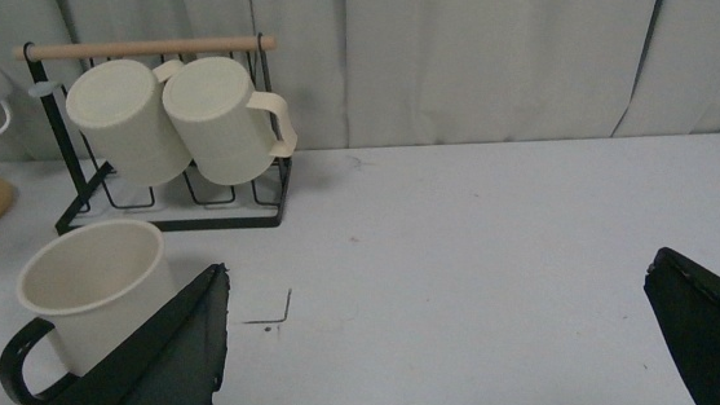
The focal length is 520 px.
alignment move for the cup @ column 100, row 280? Answer in cm. Number only. Positive means right and up. (-22.7, -22.2)
Camera view: the small white mug @ column 114, row 100 left or right of the gripper? left
How far should I advance the hand so its fingertips are level with the cup @ column 100, row 280? Answer in cm. Number only. 22.3
Along the tool's pointing axis, how far past the tip is the small white mug @ column 114, row 100? Answer in cm. Number only. 31.4
